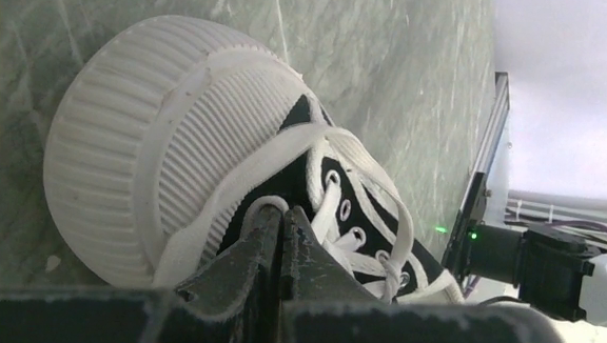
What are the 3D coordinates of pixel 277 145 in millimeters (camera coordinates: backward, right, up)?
(-136, -8, 8)

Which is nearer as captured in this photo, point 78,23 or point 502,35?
point 78,23

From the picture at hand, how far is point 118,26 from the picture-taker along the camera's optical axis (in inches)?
5.30

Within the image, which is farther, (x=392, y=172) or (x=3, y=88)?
(x=392, y=172)

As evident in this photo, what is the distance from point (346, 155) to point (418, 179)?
0.777 feet

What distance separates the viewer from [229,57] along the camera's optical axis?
0.401 feet

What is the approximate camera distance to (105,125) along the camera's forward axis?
103mm

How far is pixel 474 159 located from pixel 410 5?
1.005 ft

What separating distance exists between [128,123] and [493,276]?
509mm

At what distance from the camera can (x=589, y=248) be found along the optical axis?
1.523 ft

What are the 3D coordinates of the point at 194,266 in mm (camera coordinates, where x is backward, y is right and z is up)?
(-114, -27, -24)

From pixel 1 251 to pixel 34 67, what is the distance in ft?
0.16

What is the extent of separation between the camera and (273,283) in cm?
9.0

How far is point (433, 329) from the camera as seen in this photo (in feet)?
0.11

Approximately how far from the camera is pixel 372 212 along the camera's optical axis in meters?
0.19

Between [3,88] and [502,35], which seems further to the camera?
[502,35]

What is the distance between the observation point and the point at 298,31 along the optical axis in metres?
0.21

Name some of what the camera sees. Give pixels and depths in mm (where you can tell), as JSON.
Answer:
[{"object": "lace", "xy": [221, 197]}, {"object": "sneaker", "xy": [153, 146], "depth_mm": 104}]
